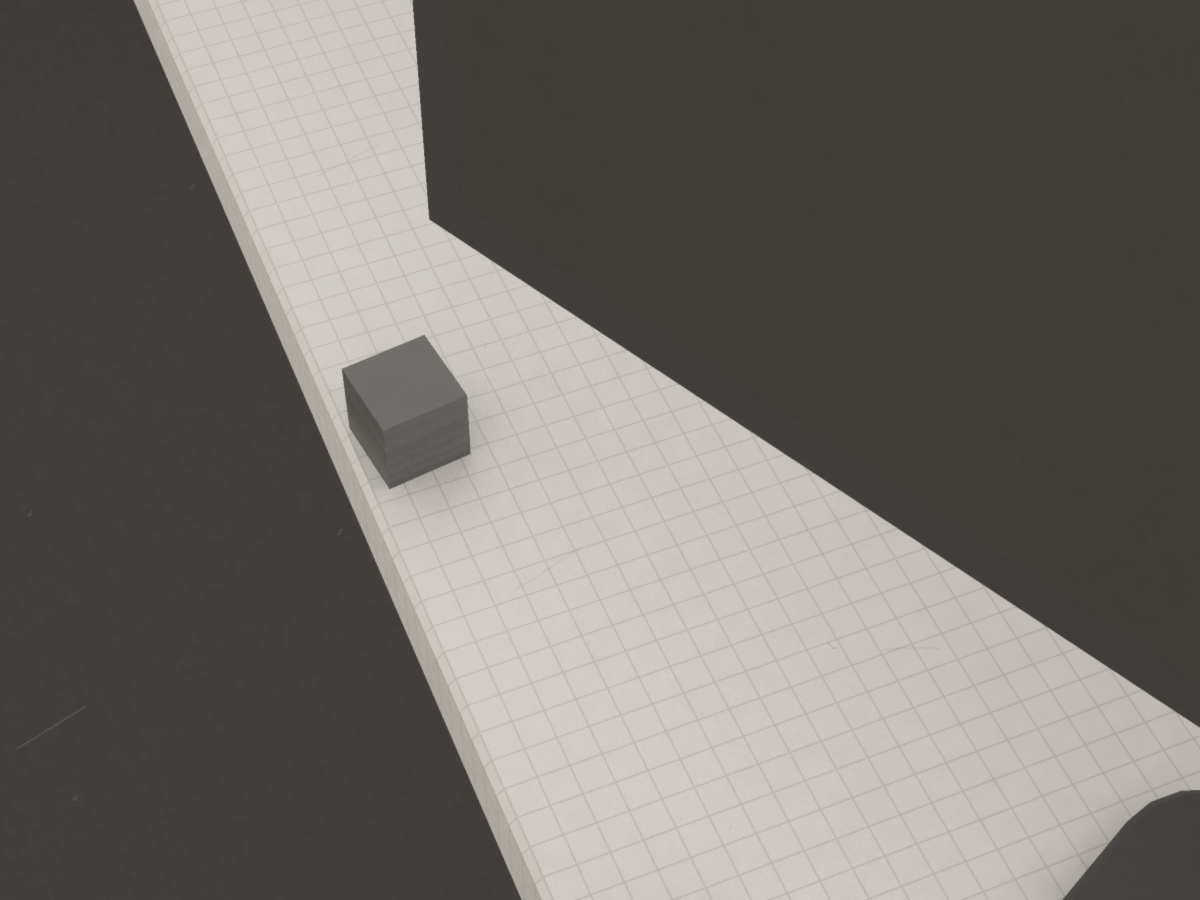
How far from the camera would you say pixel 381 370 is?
55.4cm

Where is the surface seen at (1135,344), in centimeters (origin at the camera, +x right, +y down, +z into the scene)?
(7.4, -1.5, 30.0)

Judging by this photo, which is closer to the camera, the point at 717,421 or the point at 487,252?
the point at 487,252

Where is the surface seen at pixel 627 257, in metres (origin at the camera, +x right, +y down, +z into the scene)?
(0.005, -0.033, 0.374)

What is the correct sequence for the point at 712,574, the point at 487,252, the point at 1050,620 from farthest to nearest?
the point at 712,574, the point at 487,252, the point at 1050,620

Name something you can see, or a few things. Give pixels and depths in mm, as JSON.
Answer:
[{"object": "block", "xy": [407, 411], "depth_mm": 546}]

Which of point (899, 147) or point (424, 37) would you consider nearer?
point (899, 147)

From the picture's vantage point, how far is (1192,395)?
0.30 metres

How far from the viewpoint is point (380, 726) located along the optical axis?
4.378 ft

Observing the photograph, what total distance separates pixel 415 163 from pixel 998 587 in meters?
0.32

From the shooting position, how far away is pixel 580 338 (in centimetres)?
59.4

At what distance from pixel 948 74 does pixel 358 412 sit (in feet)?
0.95

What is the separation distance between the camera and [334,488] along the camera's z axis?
145.1 centimetres

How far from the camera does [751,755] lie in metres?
0.51

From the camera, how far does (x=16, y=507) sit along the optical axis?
143.9 cm

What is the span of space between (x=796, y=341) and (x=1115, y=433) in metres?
0.06

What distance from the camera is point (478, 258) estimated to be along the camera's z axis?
613mm

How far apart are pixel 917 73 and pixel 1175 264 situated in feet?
0.14
